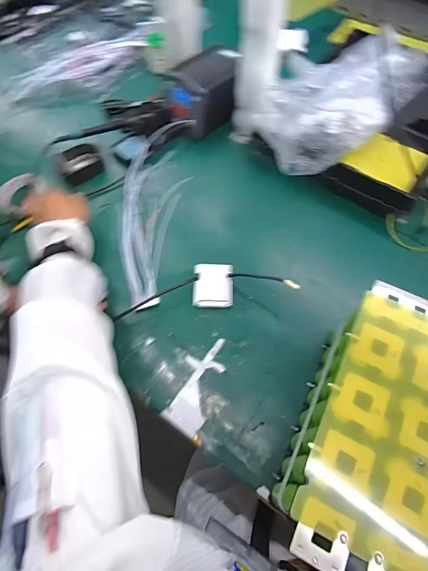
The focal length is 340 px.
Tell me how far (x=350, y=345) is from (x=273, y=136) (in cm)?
38.8

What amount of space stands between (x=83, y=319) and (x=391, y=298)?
0.378 meters

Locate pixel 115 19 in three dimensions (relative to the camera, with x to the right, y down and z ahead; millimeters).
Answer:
(-278, -747, 957)

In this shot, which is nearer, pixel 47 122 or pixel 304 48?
pixel 47 122

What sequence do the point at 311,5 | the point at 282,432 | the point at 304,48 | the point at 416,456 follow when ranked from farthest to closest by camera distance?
1. the point at 311,5
2. the point at 304,48
3. the point at 282,432
4. the point at 416,456

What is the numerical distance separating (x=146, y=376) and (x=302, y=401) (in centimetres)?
23.6

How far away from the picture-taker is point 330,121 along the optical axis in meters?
0.645

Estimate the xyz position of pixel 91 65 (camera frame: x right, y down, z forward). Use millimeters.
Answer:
(-303, -544, 843)

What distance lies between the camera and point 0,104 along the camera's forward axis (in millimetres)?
810

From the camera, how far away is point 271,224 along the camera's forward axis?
0.827m

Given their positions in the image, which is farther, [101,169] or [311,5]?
[311,5]

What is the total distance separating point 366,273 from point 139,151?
1.765 ft

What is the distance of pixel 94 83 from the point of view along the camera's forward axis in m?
0.827

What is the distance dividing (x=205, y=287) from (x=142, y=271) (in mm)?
119

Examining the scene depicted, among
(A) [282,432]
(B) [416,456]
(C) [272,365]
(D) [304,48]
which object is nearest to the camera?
(B) [416,456]

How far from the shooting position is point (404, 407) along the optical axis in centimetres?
37.5

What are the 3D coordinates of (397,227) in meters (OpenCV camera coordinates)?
(0.354, -0.112, 0.658)

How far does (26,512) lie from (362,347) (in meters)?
0.361

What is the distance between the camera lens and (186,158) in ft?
2.487

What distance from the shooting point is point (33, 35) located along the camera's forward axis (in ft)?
3.057

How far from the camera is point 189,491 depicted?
643mm

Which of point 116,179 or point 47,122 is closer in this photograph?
point 116,179

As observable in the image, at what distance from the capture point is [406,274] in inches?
25.66
